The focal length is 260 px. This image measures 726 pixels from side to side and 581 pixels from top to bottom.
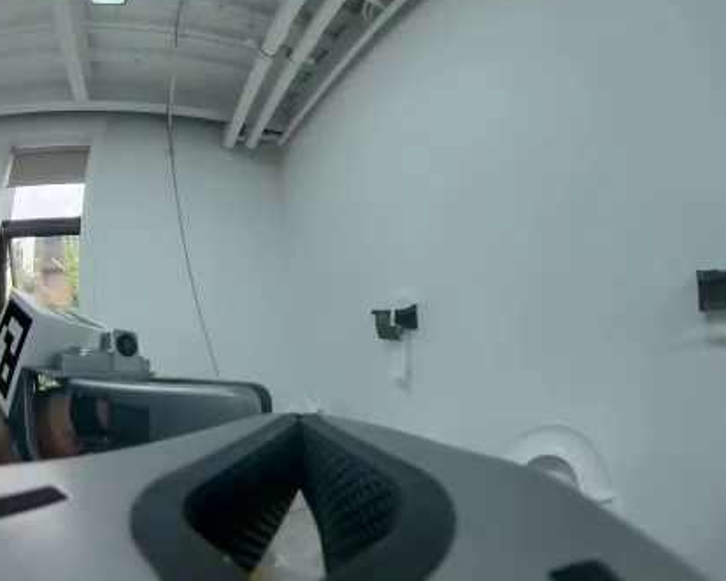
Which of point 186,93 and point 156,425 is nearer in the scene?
point 156,425

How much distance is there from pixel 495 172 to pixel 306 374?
5.528 feet

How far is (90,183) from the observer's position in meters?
1.106

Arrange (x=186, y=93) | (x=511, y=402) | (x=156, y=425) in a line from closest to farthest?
1. (x=156, y=425)
2. (x=511, y=402)
3. (x=186, y=93)

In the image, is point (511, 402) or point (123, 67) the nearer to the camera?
point (511, 402)

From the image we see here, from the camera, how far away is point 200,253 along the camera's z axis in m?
1.580

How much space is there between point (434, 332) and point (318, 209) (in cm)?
105.7

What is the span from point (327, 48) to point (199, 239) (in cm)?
165.4

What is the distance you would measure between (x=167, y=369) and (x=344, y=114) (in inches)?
76.51

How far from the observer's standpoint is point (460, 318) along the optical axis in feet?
3.300

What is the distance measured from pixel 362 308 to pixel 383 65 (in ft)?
4.180

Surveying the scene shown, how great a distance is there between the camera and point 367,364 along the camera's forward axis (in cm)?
139.6

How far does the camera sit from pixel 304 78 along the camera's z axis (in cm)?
168.8

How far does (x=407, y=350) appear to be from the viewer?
1.199 meters

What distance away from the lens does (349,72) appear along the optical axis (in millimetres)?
1319

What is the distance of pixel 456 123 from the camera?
0.927 metres

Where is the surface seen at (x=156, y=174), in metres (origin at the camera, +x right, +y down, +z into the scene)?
(-1.438, -0.852, 1.421)

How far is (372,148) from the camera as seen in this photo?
1.260m

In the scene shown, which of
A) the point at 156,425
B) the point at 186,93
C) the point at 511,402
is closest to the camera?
the point at 156,425

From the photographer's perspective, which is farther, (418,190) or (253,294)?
(253,294)

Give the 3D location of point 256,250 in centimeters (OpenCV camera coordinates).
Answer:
(-78.0, -30.4, 183.7)

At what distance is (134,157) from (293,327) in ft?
5.856

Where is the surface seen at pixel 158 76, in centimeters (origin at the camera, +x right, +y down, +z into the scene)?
(-135.6, -156.2, 118.2)
